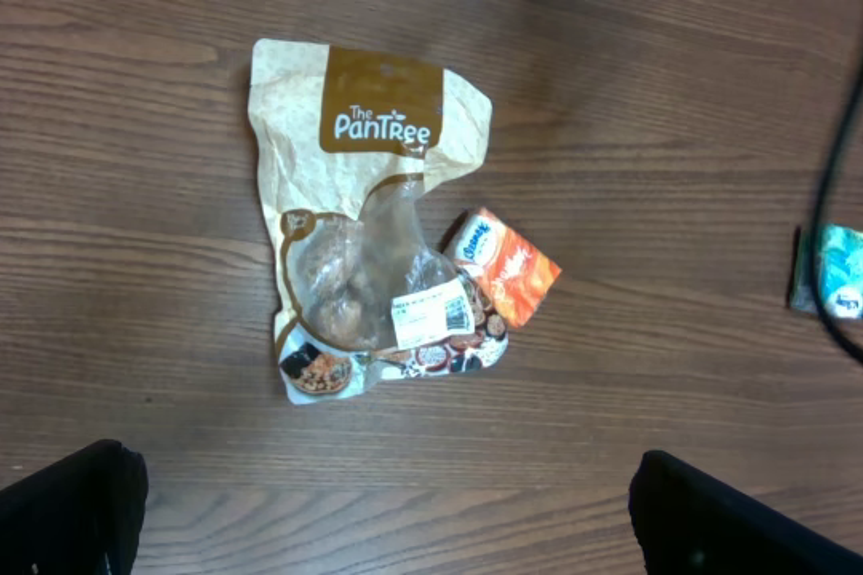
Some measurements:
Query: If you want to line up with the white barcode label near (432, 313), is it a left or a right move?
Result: Right.
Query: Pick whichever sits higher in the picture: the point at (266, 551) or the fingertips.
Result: The fingertips.
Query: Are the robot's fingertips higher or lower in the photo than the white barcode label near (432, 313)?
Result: Lower.
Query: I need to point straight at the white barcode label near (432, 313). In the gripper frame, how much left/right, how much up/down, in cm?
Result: Right 3.0 centimeters; down 7.7 centimeters.
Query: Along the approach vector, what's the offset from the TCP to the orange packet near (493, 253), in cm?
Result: 25.0 centimeters.
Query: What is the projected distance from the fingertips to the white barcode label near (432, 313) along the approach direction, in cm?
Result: 20.0 centimeters.
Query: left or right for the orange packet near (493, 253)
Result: Right.
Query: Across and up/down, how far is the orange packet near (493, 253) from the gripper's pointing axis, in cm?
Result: Right 7.4 centimeters; down 5.8 centimeters.
